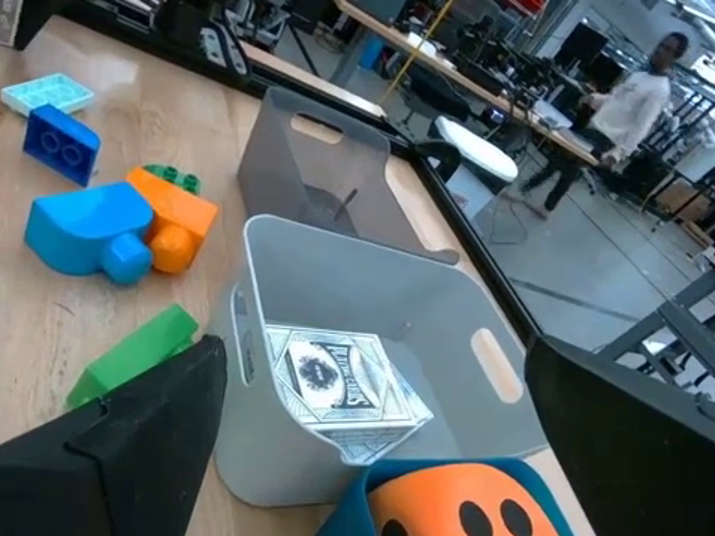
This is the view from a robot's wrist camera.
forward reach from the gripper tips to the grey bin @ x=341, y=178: 40.9 cm
